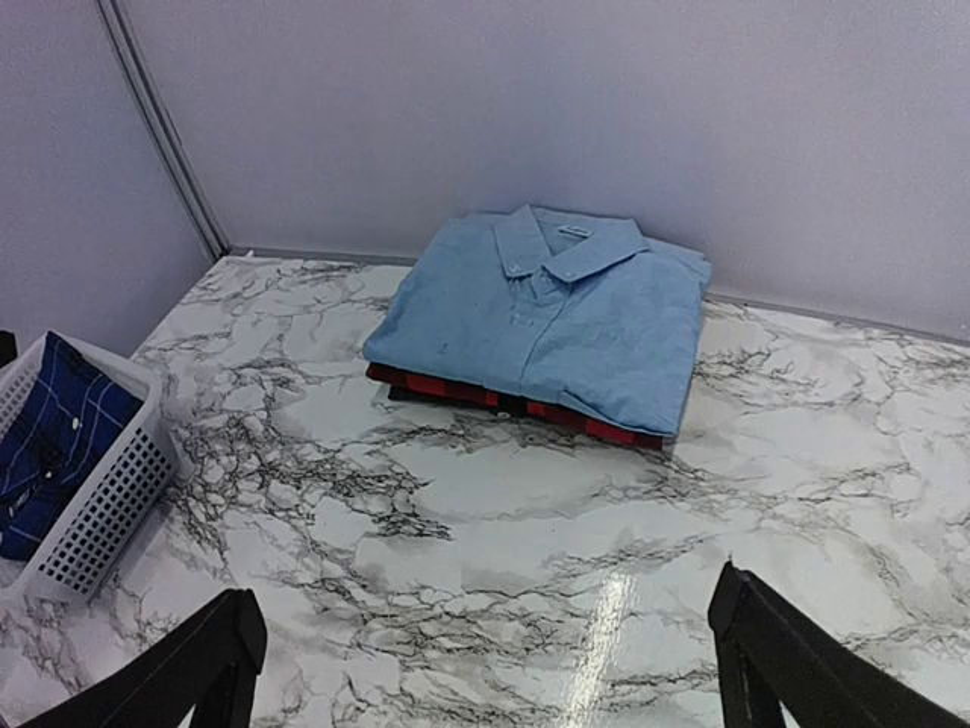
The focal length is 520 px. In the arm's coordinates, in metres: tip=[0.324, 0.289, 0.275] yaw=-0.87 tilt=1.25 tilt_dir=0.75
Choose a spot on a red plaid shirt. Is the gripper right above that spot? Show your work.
Red plaid shirt: at (455, 390)
Where the gripper would land: below the picture
Error right in the picture ~ -0.050 m
Error up in the picture ~ 0.266 m
Picture right, in the arm's axes = (cos(yaw), sin(yaw)) = (cos(-0.87), sin(-0.87)) = (0.645, -0.764)
Picture up, in the arm's axes = (-sin(yaw), cos(yaw)) = (0.764, 0.645)
Move = error right * picture right + error up * picture up = -0.050 * (0.645, -0.764) + 0.266 * (0.764, 0.645) = (0.171, 0.210) m
Goal = tip + move = (0.324, 0.289) + (0.171, 0.210) = (0.495, 0.499) m
Distance to move = sqrt(0.171**2 + 0.210**2) = 0.271 m
Lined up (within 0.02 m)? 0.271 >= 0.02, so no
